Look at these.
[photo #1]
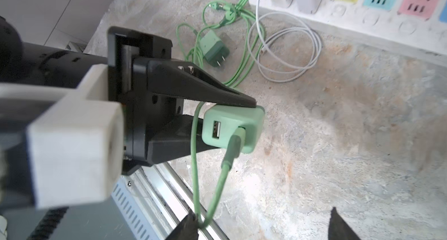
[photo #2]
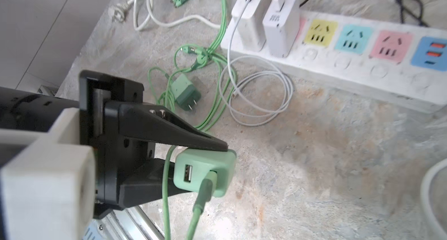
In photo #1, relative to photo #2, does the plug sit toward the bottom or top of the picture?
Top

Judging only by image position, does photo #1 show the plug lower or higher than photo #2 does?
Higher

